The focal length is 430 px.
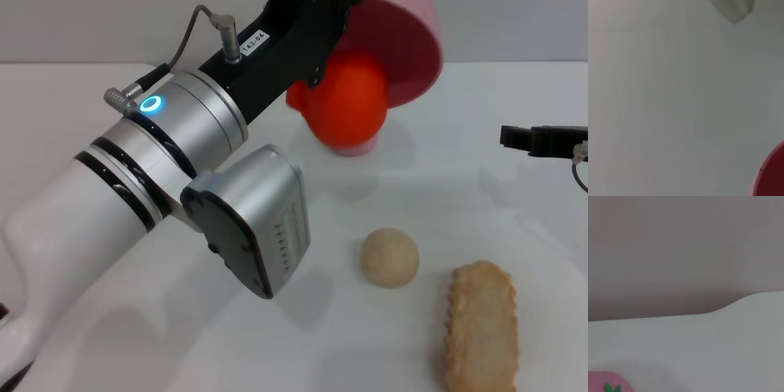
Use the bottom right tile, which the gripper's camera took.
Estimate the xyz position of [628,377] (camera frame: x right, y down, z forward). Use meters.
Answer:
(-0.053, 0.077, 0.405)

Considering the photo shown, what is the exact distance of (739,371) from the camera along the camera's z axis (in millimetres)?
384

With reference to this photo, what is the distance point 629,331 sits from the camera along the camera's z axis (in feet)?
1.475

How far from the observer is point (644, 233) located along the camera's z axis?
15.34 inches

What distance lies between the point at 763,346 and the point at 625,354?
132mm

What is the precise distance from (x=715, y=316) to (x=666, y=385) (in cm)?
9.0

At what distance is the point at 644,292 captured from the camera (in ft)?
1.500

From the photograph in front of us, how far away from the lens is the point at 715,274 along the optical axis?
42.7 centimetres

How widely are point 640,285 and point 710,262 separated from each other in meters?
0.080

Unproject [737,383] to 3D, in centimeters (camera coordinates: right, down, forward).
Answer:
(4.4, 7.6, 37.5)

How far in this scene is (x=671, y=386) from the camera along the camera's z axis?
38.7 centimetres

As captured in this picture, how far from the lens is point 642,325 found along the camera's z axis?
1.482 feet

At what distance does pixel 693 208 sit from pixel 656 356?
0.146 metres

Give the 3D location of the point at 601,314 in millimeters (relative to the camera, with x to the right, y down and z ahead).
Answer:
(-96, 23, 494)

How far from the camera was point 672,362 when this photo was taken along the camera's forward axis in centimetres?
40.7

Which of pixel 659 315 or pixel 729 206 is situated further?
pixel 659 315

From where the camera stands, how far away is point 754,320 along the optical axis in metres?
0.423

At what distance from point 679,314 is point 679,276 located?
6.5 cm

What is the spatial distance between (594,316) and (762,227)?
224mm
